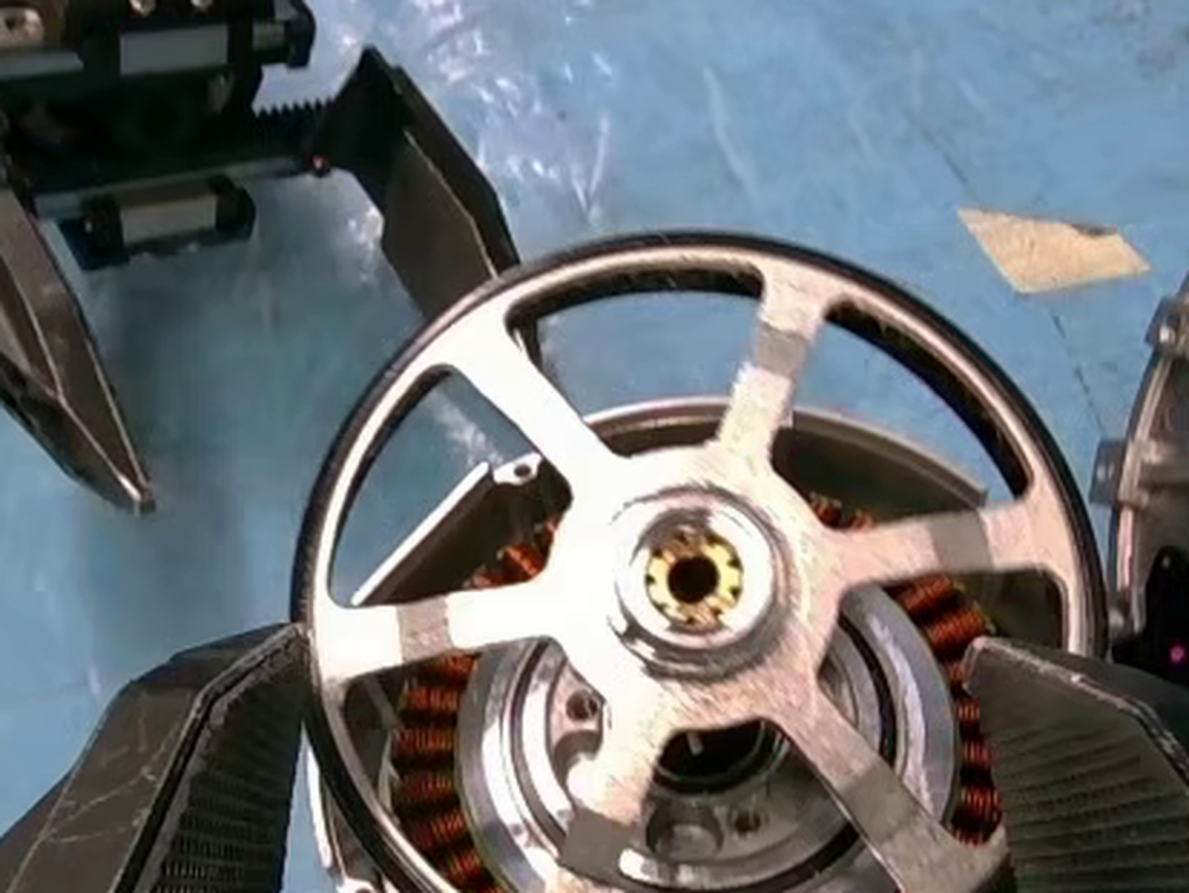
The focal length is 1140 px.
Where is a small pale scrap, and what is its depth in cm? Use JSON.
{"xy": [1041, 256], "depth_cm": 21.2}
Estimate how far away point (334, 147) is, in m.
0.22
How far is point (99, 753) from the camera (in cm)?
7.5
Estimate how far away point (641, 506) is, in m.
0.12
